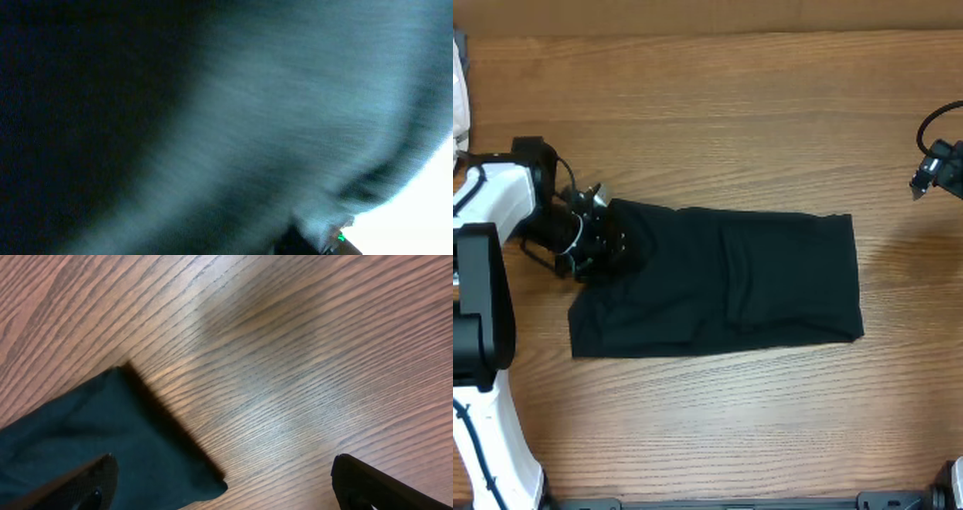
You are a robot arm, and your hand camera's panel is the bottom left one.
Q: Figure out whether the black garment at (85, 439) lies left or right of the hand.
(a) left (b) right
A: a
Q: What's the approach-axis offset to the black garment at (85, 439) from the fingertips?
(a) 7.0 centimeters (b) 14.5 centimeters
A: b
